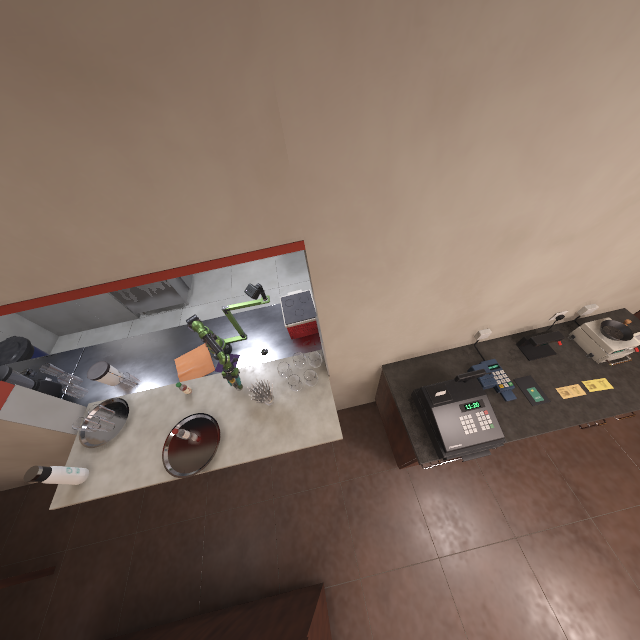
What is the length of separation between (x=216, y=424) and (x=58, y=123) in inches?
60.76

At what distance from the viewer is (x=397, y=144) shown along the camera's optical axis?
624mm

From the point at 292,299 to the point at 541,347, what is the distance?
5.999 ft

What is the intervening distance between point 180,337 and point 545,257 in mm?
2520

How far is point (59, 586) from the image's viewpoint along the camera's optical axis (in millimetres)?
1911

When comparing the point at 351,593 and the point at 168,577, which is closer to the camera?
the point at 351,593

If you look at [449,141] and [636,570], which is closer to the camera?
[449,141]

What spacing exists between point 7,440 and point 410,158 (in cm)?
268.2

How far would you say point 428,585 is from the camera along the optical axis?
67.12 inches

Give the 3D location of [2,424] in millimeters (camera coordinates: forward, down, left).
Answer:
(1352, 590, 1791)

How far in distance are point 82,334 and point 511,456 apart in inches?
211.37

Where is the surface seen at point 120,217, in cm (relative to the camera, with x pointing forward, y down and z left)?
(63.0, -26.9, 52.4)

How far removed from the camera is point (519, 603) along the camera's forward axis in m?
1.614

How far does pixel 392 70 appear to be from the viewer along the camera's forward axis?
20.05 inches

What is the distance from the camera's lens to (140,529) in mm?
2068

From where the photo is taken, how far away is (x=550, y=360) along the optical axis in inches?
64.57

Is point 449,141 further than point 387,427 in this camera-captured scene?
No

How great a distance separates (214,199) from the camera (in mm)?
641

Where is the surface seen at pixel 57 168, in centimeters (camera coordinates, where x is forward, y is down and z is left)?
(52.7, -33.3, 57.7)

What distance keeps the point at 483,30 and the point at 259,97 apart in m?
0.477

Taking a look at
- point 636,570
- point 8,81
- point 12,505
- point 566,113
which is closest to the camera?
point 8,81

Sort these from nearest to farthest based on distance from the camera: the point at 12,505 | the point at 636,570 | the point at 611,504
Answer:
1. the point at 636,570
2. the point at 611,504
3. the point at 12,505

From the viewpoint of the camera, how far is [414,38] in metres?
0.479
